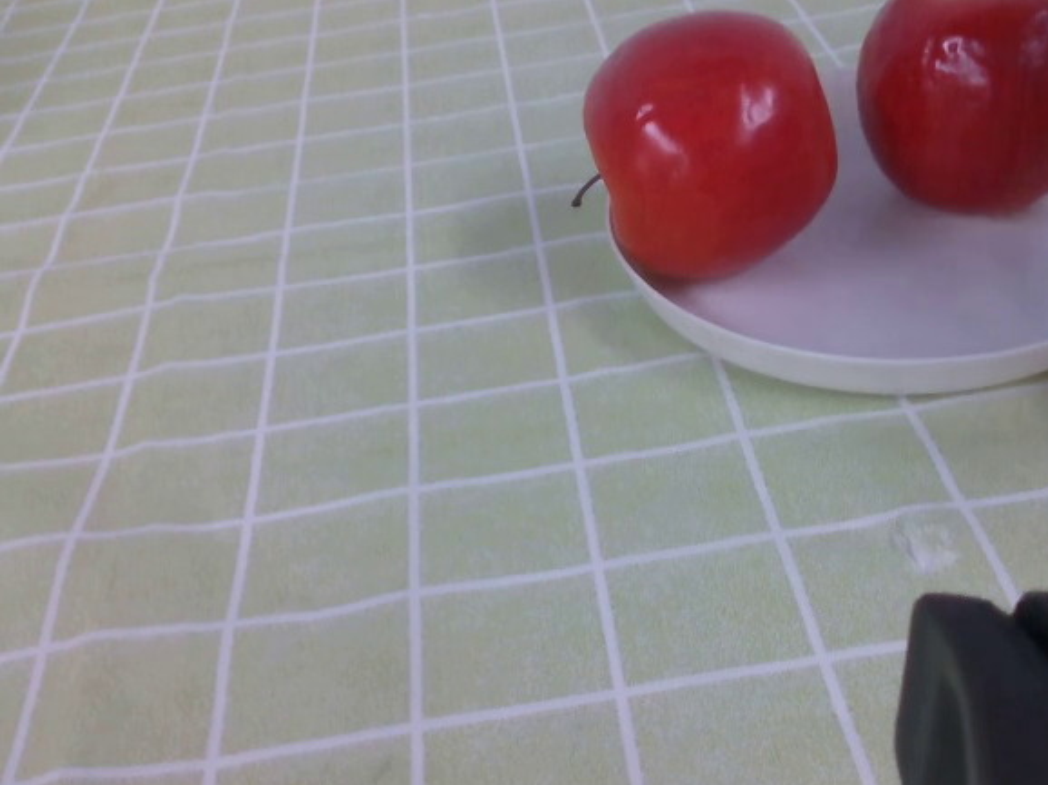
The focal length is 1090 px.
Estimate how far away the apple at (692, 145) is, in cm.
33.1
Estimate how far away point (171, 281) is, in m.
0.415
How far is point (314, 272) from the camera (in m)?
0.407
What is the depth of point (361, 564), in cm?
29.7
